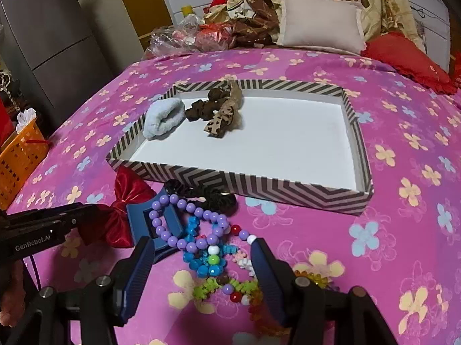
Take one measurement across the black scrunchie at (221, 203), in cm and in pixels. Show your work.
Actual size ≈ 8.1 cm
Opposite edges: (163, 186), (236, 206)
Apparent size = sqrt((236 - 163)^2 + (206 - 186)^2) = 76 px
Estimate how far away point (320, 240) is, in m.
0.159
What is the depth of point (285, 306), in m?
0.065
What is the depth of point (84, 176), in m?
0.337
